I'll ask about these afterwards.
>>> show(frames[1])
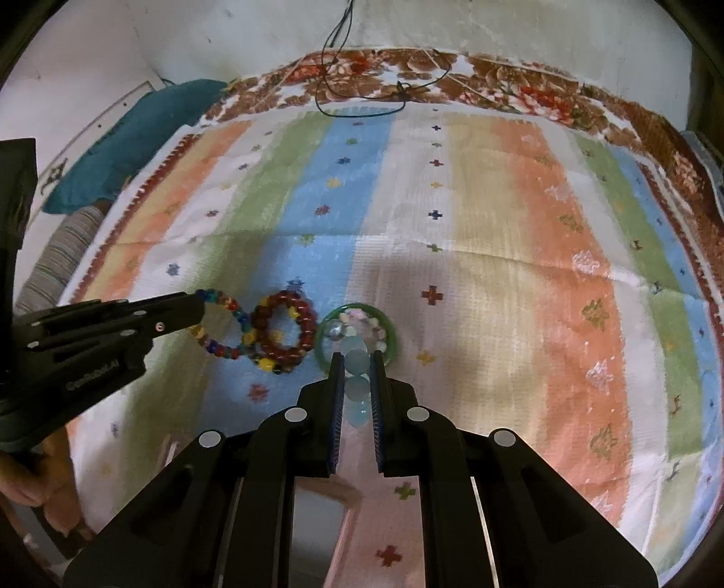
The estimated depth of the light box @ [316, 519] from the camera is twelve centimetres.
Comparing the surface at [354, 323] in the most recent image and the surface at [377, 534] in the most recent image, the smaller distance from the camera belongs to the surface at [377, 534] in the most recent image.
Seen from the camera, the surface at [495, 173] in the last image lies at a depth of thirty-four centimetres.
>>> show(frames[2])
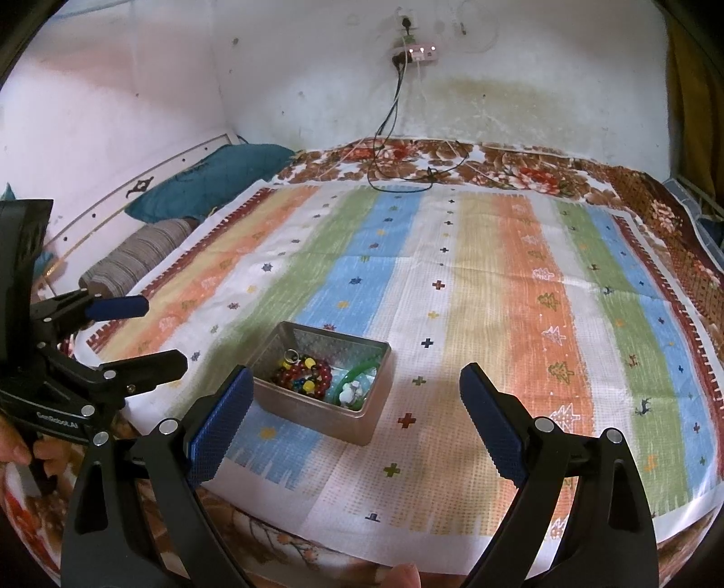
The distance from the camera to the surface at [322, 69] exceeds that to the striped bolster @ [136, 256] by twenty-seven centimetres.
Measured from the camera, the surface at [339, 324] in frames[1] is twenty-six centimetres away.
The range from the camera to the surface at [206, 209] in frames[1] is thirty-nine centimetres.
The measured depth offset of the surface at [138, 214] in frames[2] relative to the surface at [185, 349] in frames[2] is thirty-nine centimetres.
